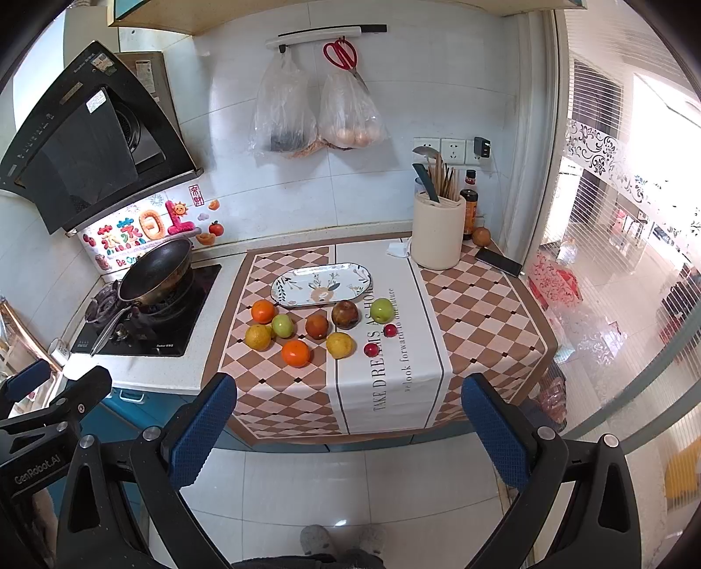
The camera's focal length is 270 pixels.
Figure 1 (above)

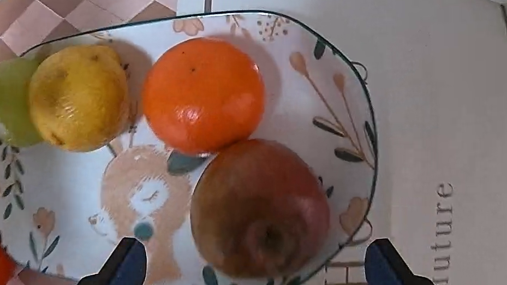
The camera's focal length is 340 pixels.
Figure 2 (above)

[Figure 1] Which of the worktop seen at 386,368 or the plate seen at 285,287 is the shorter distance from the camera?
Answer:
worktop
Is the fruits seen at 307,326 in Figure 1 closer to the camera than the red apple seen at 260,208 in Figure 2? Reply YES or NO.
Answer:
NO
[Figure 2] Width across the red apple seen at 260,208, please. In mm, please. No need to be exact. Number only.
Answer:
60
